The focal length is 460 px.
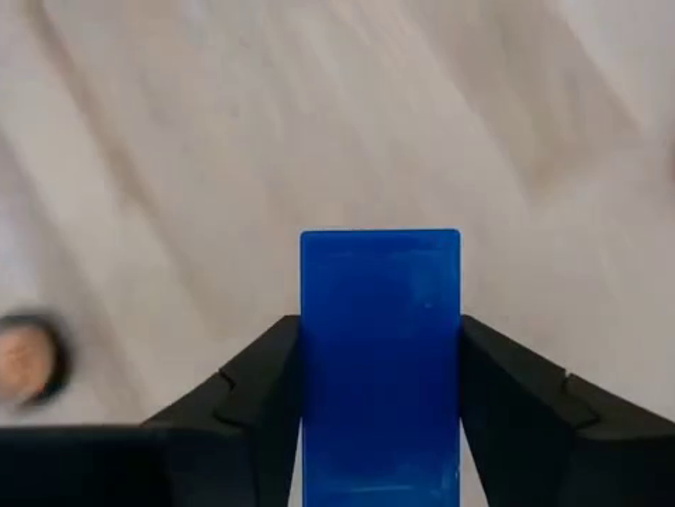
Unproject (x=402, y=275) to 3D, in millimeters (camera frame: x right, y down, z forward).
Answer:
(13, 4, 94)

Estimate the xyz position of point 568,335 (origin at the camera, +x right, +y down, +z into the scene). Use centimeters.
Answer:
(9.2, 3.3, 18.1)

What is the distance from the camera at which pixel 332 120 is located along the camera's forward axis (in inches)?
7.69

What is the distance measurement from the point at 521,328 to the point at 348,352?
0.116 metres

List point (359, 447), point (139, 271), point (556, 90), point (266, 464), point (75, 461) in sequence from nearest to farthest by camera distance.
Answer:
point (75, 461) < point (266, 464) < point (359, 447) < point (556, 90) < point (139, 271)

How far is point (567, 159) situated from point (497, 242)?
0.140 ft

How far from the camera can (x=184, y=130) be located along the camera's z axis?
0.205 metres

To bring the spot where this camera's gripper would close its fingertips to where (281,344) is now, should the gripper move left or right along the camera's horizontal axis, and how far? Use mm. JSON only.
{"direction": "left", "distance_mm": 19}

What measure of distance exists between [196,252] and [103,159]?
2.51 inches

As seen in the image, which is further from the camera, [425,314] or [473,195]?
[473,195]

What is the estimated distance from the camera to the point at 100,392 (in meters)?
0.210

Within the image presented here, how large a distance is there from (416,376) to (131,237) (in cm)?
16.3

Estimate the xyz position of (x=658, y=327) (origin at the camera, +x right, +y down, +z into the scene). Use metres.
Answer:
(0.125, 0.029, 0.176)

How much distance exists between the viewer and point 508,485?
7.5 cm

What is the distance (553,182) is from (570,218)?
0.016m

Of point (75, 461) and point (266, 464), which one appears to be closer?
point (75, 461)

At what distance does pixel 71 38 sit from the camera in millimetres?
212

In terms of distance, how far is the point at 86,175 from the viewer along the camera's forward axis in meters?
0.211

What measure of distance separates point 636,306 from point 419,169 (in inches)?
3.95

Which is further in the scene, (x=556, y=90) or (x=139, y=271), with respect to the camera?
(x=139, y=271)

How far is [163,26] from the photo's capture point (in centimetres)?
20.6

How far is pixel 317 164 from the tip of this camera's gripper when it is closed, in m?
0.106

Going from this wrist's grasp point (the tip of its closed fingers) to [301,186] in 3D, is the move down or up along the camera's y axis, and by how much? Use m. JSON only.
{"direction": "up", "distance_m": 0.048}

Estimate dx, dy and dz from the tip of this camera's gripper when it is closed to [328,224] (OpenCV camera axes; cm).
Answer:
(-1.3, -3.1, 8.6)

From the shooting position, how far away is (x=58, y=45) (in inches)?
8.40

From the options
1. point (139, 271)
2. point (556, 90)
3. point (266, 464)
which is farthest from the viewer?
point (139, 271)

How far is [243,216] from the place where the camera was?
0.201 metres
